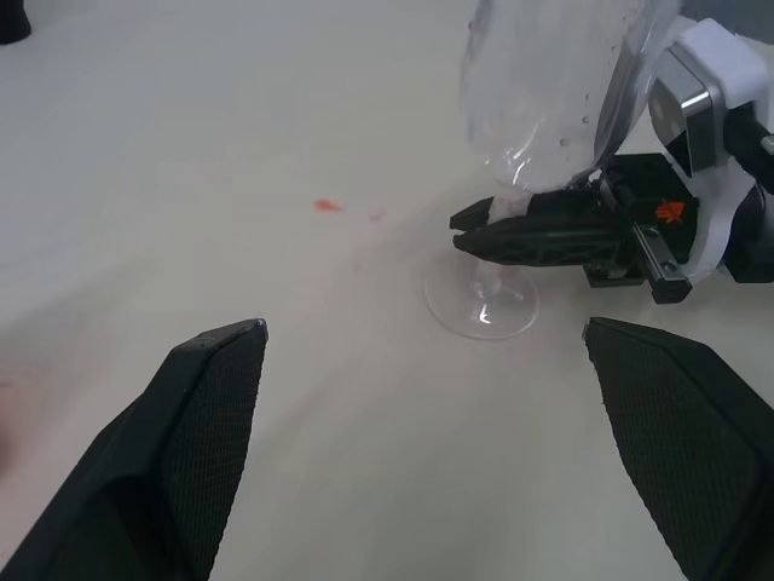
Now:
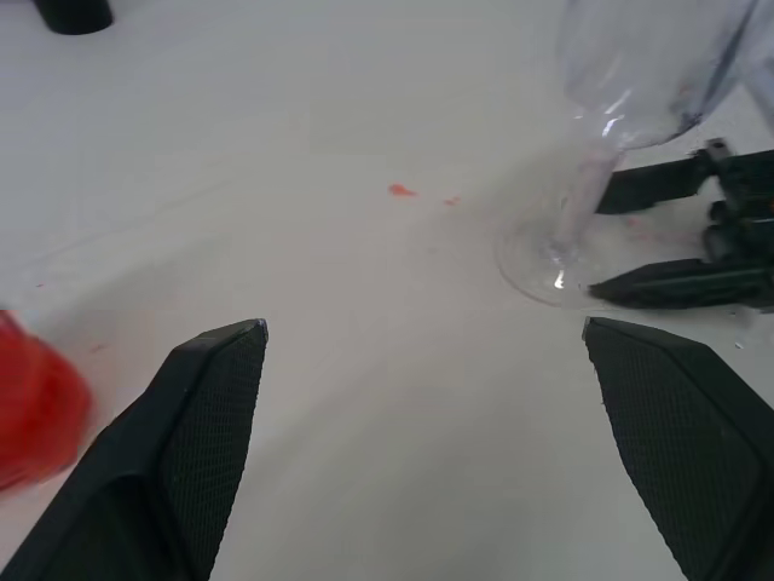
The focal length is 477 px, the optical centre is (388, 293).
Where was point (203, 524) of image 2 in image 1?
on the gripper
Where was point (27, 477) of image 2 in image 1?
out of view
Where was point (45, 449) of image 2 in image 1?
out of view
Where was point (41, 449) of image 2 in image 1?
out of view
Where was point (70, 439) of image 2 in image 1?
out of view
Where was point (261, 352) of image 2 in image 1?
on the gripper
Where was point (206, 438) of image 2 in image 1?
on the gripper
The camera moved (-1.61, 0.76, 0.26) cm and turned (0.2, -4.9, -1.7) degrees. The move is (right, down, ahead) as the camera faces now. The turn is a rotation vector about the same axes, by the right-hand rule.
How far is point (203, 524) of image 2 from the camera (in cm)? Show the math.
Same point in image 1: it moves with the camera, so can't triangulate
Estimated depth ≈ 6.8 cm
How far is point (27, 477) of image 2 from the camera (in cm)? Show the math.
Same point in image 1: out of view, so can't triangulate
Estimated depth ≈ 18.9 cm
